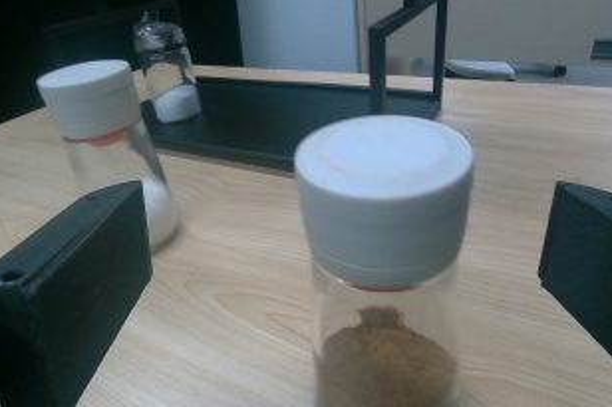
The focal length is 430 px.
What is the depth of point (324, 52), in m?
1.97
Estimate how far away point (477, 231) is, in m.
0.35
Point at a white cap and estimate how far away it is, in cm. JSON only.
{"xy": [384, 165], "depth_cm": 14.8}
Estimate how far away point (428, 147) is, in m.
0.15
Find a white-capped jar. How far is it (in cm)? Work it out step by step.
Position in the image: (88, 92)
Opposite edges: (75, 170), (150, 144)
Apparent span = √((150 - 75)² + (170 - 144)²) = 79 px
True span ≈ 5.7 cm
Depth = focal length · true span / apparent span = 430 · 5.7 / 79 = 31.0 cm
